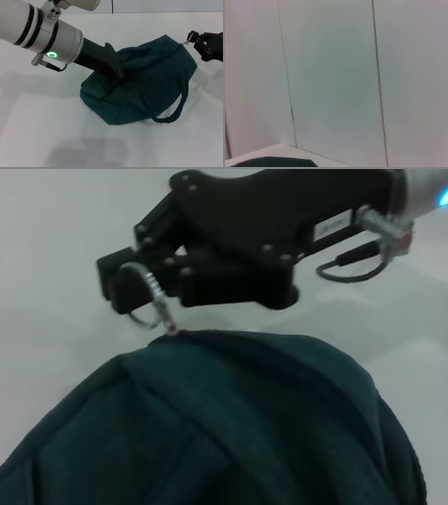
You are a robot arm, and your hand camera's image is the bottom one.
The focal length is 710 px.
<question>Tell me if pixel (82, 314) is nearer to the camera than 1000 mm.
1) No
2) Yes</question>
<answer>2</answer>
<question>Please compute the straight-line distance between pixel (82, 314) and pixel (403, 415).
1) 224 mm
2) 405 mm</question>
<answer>1</answer>
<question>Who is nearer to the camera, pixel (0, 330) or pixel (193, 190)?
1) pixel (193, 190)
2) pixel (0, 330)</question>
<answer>1</answer>
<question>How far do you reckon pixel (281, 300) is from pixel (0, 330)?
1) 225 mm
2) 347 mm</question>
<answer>1</answer>
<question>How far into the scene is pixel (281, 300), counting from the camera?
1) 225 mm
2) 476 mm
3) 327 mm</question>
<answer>3</answer>
